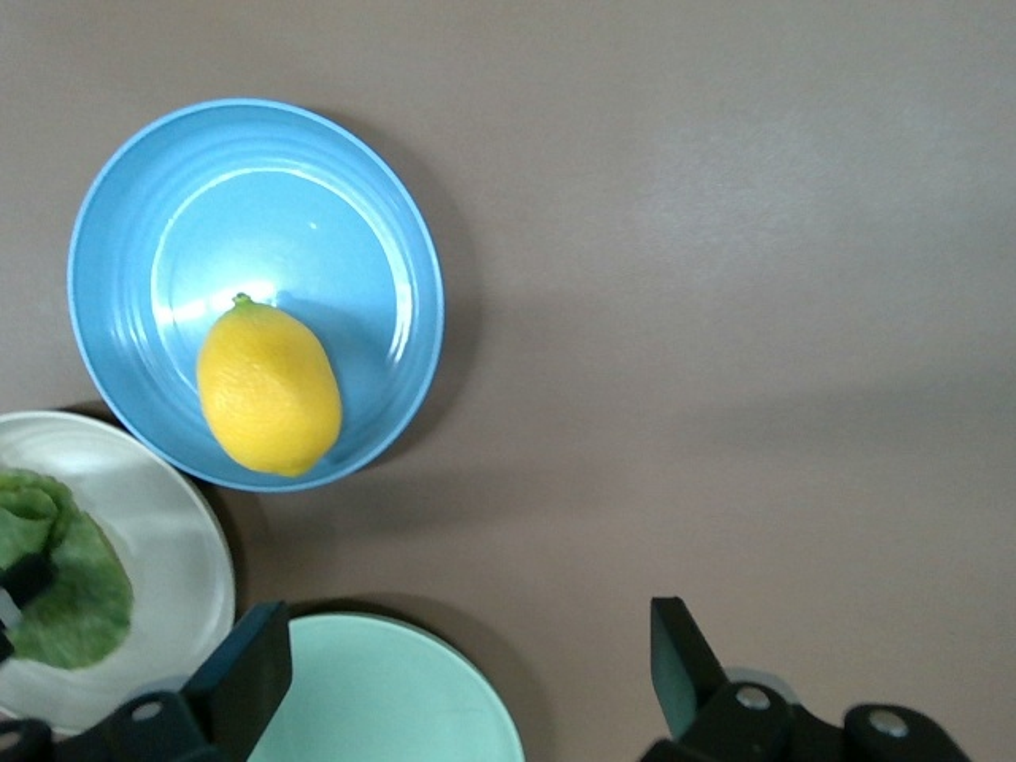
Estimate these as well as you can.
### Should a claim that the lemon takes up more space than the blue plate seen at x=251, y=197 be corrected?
yes

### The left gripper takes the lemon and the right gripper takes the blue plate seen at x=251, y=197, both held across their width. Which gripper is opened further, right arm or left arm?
right arm

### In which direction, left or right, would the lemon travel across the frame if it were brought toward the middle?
right

